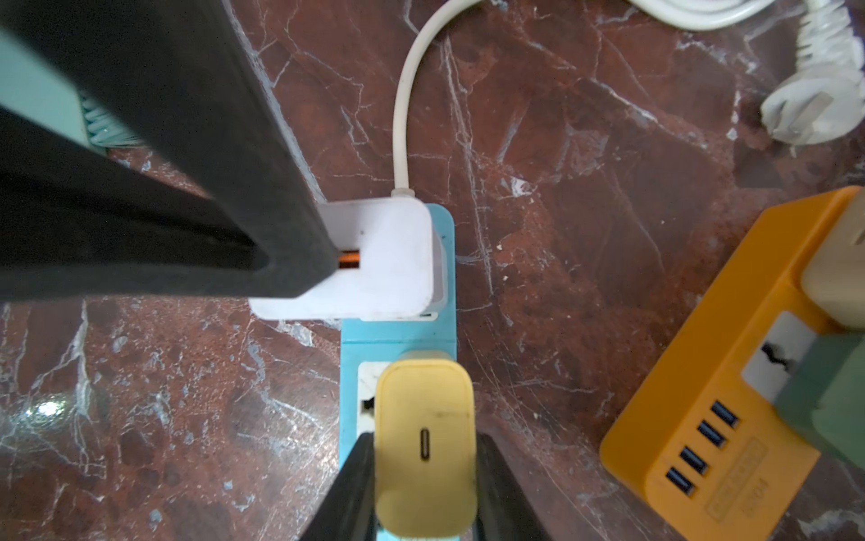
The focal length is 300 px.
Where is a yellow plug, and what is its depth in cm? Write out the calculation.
Location: (424, 449)
Opposite edges: (374, 446), (475, 443)
Apparent size = √((475 − 374)² + (446 − 443)²) = 101 px
Physical size ≈ 2.7 cm
Distance from the camera = focal length × physical size ÷ apparent size = 300 × 2.7 ÷ 101 = 8.0 cm
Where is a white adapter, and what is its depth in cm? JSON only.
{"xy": [388, 262], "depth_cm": 7.7}
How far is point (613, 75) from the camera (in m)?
0.171
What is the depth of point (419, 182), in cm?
16.6
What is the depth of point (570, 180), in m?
0.165
